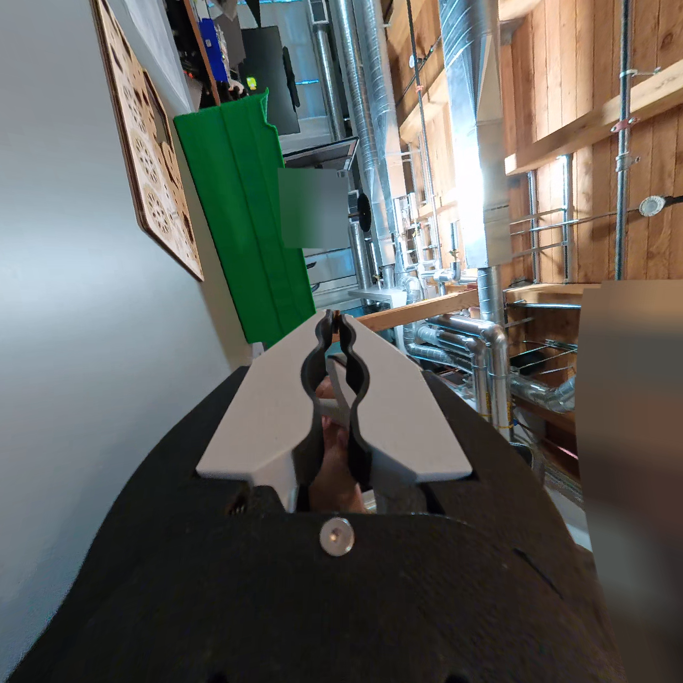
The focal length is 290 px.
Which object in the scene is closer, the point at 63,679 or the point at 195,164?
the point at 63,679

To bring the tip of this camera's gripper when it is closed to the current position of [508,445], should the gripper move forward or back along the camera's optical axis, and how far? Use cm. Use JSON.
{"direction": "back", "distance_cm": 8.2}

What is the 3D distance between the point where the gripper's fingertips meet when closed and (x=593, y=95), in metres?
3.426

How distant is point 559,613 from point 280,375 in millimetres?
77

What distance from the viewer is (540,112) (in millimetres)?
2653

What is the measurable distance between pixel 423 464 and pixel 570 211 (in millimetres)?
3415

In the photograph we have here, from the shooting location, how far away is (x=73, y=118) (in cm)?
11.8

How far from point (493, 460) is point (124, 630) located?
72 millimetres

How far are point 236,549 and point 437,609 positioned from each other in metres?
0.033

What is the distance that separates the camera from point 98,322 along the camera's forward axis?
0.100m

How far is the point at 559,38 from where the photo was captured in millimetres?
2353

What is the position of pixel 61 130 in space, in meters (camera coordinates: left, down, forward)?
(0.105, -0.079, 0.108)

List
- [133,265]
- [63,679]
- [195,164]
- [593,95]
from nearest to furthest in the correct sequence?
[63,679], [133,265], [195,164], [593,95]

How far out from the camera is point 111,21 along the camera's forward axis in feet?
0.601

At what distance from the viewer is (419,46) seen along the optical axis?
3.978 meters

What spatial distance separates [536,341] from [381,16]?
4.753 m

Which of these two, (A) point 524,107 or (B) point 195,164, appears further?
(A) point 524,107

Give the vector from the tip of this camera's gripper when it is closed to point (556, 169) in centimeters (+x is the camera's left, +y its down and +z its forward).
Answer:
(-196.3, -156.1, 246.7)

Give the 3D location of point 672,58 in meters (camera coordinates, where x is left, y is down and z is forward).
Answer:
(-2.055, -1.755, 1.777)

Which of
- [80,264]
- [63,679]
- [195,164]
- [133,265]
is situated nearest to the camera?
[63,679]

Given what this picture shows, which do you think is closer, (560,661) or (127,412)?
(560,661)

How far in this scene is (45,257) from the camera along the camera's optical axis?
0.277 ft

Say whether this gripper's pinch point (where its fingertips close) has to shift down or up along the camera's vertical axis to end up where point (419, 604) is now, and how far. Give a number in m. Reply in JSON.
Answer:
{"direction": "down", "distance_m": 0.054}

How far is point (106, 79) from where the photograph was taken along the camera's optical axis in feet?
0.527

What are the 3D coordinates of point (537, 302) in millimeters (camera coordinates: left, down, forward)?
(-1875, -376, 2744)

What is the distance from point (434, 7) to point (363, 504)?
550.9cm

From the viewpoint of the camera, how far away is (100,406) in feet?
0.298
